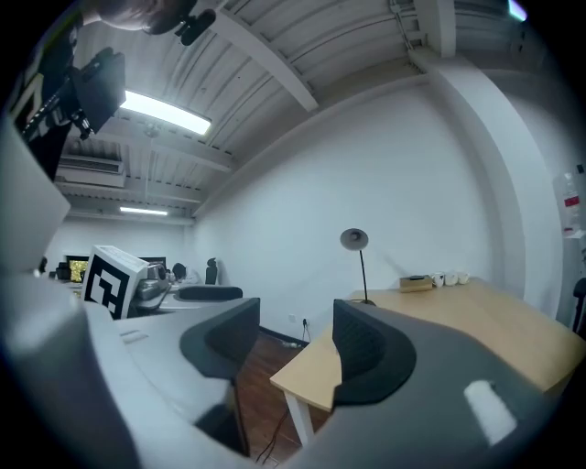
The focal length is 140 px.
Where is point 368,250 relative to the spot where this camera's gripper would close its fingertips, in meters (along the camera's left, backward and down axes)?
(-0.613, -0.935, 0.087)

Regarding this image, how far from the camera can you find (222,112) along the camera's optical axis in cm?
136.3

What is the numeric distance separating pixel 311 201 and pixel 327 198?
0.169m

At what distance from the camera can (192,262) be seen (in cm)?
402.3

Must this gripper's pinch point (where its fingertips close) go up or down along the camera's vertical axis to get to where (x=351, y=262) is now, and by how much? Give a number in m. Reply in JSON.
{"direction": "down", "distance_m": 0.196}

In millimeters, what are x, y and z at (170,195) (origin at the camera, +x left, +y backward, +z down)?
(3015, -2678, -925)

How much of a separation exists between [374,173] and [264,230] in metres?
1.400

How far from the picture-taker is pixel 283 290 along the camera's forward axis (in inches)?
61.60

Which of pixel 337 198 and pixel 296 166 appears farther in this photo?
pixel 296 166

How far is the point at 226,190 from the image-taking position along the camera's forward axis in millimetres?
2552

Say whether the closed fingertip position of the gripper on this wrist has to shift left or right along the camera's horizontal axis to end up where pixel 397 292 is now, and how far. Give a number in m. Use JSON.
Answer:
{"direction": "right", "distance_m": 0.742}

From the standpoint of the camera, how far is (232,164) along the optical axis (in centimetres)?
225.2

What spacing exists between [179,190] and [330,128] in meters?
3.664

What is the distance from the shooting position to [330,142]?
125.3 centimetres

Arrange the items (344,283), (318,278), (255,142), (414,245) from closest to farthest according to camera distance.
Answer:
(414,245)
(344,283)
(318,278)
(255,142)

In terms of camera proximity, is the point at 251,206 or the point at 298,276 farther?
the point at 251,206

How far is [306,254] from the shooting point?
1.394 m

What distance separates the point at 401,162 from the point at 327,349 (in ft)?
4.348

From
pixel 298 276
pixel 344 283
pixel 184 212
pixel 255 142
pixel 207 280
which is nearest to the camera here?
pixel 344 283

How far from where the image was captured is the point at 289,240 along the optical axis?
5.011 ft

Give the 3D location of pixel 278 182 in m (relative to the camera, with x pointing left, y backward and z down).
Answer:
(0.187, -1.669, -0.632)

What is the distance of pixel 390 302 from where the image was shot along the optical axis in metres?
0.692

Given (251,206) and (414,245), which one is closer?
(414,245)

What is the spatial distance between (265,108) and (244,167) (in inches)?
37.49

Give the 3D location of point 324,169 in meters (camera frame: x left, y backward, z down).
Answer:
(-0.307, -1.297, -0.633)

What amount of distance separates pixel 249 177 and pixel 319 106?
1410 mm

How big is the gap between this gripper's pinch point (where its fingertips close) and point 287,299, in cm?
158.8
